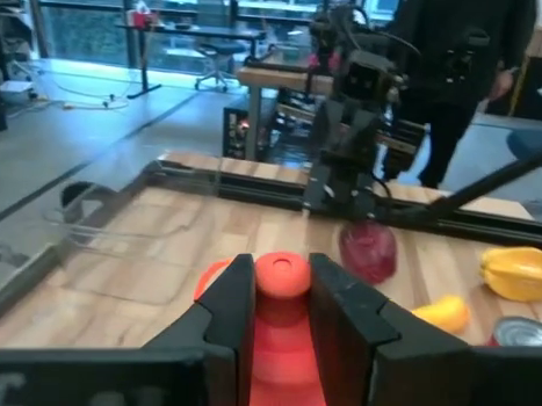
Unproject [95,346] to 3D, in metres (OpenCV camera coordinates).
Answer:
(-0.187, 0.153, 0.387)

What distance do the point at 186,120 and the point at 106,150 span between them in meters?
0.897

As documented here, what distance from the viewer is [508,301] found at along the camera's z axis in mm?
514

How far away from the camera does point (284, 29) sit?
13.944 feet

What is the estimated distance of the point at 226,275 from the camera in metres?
0.088

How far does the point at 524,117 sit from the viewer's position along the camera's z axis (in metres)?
3.847

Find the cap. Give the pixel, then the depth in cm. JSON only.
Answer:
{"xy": [282, 272], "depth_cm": 9.9}

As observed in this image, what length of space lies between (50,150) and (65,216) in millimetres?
2739

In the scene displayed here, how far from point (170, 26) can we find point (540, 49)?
371.8 cm

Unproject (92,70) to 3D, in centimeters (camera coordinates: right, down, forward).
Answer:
(-236.1, -175.3, 480.3)

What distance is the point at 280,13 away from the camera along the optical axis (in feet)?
13.774

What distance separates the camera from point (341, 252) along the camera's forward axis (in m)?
0.519

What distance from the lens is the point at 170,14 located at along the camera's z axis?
14.107 feet

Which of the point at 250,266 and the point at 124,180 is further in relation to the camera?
the point at 124,180

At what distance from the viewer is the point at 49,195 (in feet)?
7.350

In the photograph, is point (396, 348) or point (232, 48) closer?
point (396, 348)

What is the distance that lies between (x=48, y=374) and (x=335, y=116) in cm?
42.8

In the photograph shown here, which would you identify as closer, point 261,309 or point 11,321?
point 261,309
